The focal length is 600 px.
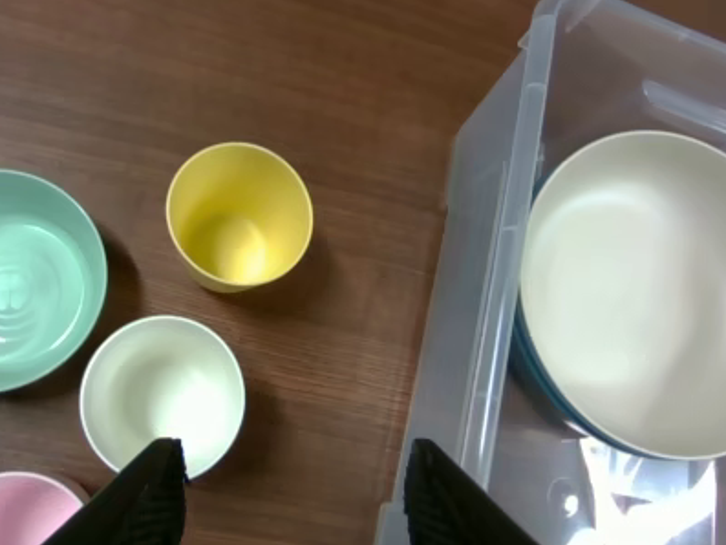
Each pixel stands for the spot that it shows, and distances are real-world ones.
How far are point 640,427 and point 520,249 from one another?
18.3 cm

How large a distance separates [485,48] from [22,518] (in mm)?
457

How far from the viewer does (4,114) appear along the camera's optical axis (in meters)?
0.36

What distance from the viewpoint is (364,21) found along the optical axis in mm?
452

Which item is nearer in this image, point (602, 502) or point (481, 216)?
point (481, 216)

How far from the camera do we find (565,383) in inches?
15.48

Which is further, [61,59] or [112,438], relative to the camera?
[61,59]

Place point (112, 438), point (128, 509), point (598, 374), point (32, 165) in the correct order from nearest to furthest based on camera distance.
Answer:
point (128, 509) < point (112, 438) < point (32, 165) < point (598, 374)

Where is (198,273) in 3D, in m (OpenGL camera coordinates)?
(-0.087, 0.000, -0.306)

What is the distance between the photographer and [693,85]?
1.232 ft

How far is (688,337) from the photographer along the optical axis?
1.372 feet

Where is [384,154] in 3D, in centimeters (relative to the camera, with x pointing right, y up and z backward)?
(1.5, 8.5, -43.2)

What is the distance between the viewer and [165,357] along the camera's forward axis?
34.6cm

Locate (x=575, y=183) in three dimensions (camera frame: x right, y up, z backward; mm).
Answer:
(126, 54, -370)

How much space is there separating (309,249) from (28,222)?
0.584 feet

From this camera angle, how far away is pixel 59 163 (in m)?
0.36

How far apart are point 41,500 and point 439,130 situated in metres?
0.36

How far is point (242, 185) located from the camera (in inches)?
13.67

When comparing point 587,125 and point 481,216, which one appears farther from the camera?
point 587,125

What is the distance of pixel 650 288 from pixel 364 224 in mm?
191

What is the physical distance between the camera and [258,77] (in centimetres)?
41.6

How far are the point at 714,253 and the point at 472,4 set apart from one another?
25.9cm

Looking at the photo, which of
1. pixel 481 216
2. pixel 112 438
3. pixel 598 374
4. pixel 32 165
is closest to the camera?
pixel 112 438
